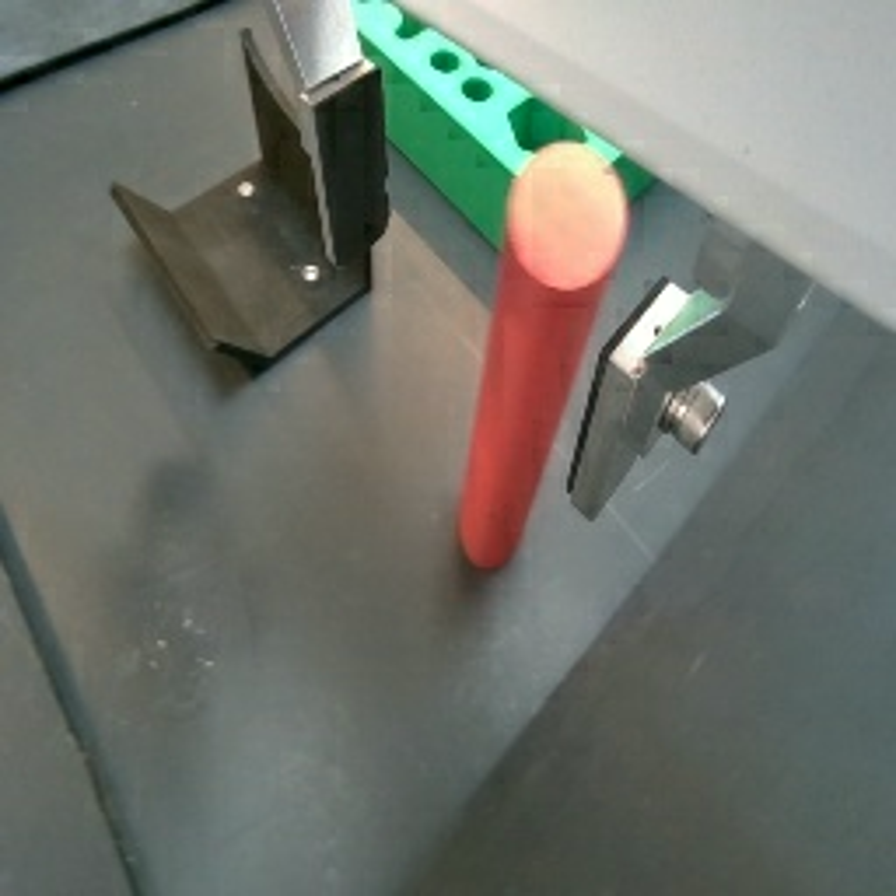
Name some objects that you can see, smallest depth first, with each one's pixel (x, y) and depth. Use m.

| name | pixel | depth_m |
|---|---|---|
| red cylinder | [565, 225] | 0.164 |
| black metal bracket | [246, 264] | 0.346 |
| green block with holes | [460, 120] | 0.349 |

